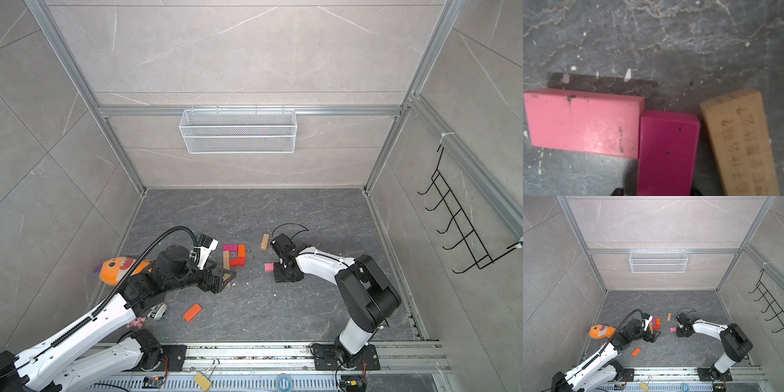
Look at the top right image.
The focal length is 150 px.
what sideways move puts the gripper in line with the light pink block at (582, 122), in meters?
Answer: 0.039 left
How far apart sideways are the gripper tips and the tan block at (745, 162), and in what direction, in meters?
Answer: 0.042 right
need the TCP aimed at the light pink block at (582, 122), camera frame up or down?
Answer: up
